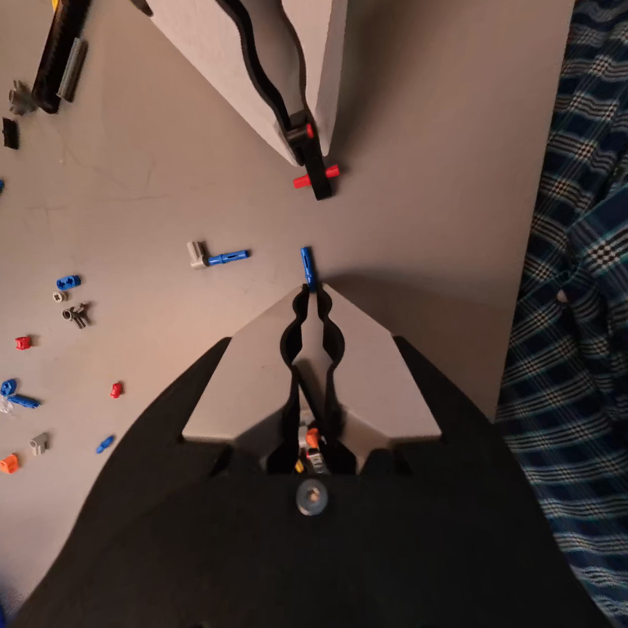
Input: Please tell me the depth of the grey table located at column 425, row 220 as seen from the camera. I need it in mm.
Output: 138 mm
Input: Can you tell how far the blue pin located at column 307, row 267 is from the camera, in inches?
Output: 5.8 in
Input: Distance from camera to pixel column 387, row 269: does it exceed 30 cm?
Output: nope
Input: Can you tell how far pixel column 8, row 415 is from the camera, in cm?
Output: 22.1 cm
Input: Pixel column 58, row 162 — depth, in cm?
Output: 16.4 cm
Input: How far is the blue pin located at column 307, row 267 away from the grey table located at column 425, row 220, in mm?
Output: 66 mm
